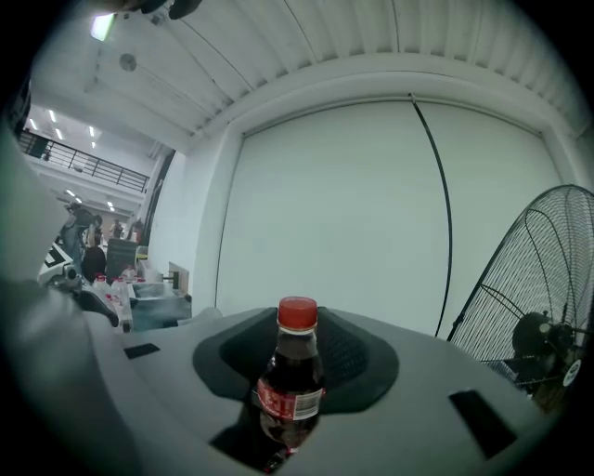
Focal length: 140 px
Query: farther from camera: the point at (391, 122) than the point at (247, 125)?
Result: no
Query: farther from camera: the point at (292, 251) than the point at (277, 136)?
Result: no
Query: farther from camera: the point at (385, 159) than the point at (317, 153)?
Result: no
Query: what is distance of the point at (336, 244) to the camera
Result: It's 79.2 centimetres away.
